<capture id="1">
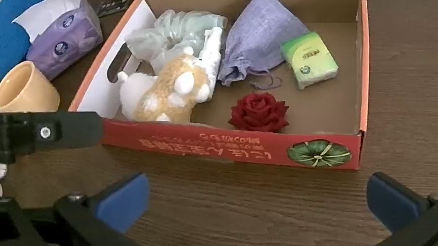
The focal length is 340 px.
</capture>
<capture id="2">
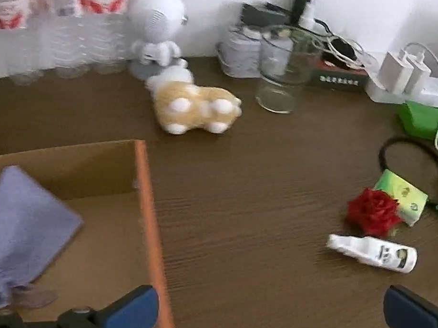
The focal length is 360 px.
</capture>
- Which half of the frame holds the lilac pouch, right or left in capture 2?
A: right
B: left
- B: left
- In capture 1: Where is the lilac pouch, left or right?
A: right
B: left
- B: left
